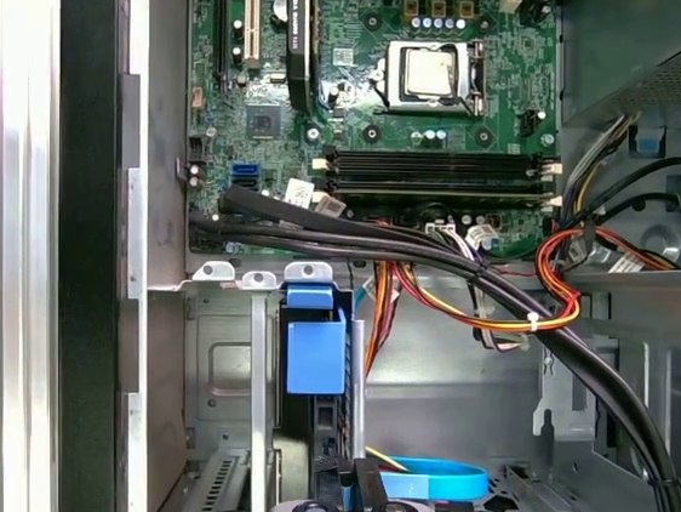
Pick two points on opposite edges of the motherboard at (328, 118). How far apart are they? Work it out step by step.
Physical span ≈ 24.6 cm
Endpoints: (188, 115), (556, 124)
Span in the image = sqrt((556 - 188)^2 + (124 - 115)^2) = 368 px
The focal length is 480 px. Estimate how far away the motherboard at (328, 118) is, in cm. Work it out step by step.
Distance = focal length * physical span / span in the image = 480 * 24.6 / 368 = 32.1 cm
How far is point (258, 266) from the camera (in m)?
0.319
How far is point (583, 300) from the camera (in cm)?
29.4
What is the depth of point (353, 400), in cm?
18.5
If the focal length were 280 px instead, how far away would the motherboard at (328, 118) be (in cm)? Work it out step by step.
Distance = focal length * physical span / span in the image = 280 * 24.6 / 368 = 18.7 cm
